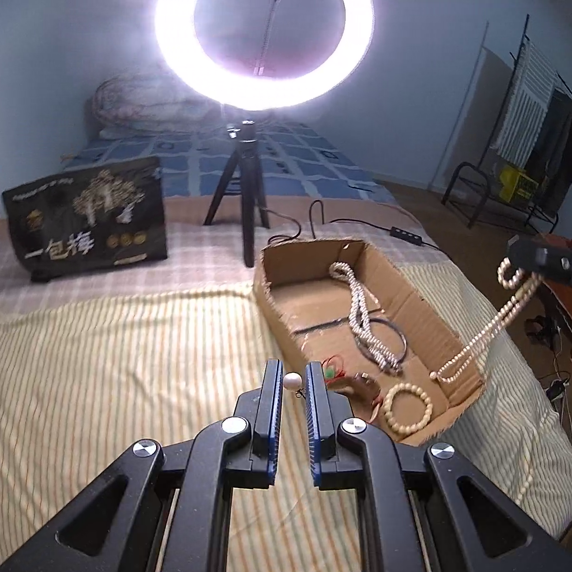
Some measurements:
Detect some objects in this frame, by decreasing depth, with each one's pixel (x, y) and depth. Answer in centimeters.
- rolled blanket: [156, 101]; 78.0 cm
- black tripod: [245, 156]; 35.2 cm
- cardboard box: [306, 311]; 35.1 cm
- black plastic package: [112, 215]; 31.1 cm

